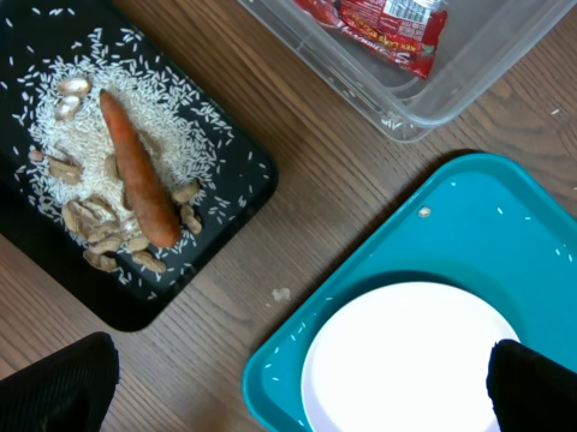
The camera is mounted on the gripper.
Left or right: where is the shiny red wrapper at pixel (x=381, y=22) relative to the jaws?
Going by the photo, right.
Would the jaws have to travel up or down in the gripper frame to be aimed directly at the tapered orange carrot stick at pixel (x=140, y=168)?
In the gripper frame, pointing straight at the tapered orange carrot stick at pixel (x=140, y=168) requires the gripper to move down.
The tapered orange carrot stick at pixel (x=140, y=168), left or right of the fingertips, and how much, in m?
Estimate: 0.127 metres to the left.
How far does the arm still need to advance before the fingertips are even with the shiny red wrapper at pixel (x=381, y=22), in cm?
23.5 centimetres more.
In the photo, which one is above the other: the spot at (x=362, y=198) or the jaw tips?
The spot at (x=362, y=198) appears above the jaw tips in the photo.
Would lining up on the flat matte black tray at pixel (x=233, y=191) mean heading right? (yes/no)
no
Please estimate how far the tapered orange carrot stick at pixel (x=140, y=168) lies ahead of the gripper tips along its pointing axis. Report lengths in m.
The tapered orange carrot stick at pixel (x=140, y=168): 0.216 metres.
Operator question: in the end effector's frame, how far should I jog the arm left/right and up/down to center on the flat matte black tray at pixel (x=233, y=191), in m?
The in-plane displacement from the gripper axis to the flat matte black tray at pixel (x=233, y=191) amounts to 0.058 metres to the left and 0.049 metres down.
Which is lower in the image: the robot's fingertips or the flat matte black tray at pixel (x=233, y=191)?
In the image, the robot's fingertips appear lower than the flat matte black tray at pixel (x=233, y=191).
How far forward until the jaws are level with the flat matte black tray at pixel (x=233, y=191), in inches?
8.9 inches more.
